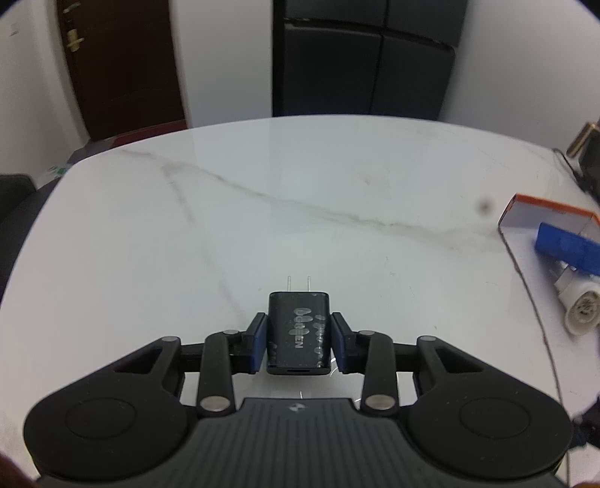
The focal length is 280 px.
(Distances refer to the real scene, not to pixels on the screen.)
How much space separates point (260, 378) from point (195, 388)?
0.043m

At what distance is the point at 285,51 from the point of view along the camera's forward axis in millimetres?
866

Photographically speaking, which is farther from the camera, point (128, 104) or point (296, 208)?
point (128, 104)

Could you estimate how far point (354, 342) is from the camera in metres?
0.109

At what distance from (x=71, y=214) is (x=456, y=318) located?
411 mm

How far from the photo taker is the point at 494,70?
2.557 ft

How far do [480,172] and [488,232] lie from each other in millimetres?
134

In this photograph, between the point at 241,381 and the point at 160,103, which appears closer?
the point at 241,381

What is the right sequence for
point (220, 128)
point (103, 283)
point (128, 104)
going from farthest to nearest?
point (128, 104), point (220, 128), point (103, 283)

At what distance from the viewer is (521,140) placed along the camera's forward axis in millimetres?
454

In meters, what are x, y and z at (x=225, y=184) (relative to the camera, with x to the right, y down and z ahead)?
(-0.077, -0.075, 0.276)

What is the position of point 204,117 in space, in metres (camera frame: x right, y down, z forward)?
(-0.390, -0.570, 0.996)

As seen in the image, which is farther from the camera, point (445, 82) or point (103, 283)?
point (445, 82)

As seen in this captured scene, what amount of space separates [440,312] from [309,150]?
23.4 cm

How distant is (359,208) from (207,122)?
1012 millimetres

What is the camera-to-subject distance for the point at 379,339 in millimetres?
101

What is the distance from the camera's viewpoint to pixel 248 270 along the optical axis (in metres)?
0.215

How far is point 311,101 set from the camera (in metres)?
1.067

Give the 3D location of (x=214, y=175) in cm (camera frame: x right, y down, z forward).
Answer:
(-9.3, -9.0, 28.6)

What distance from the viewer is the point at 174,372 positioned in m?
0.080

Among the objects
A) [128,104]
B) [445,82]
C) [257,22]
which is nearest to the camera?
[257,22]

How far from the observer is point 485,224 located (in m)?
0.265

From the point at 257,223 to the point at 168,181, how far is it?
0.125m
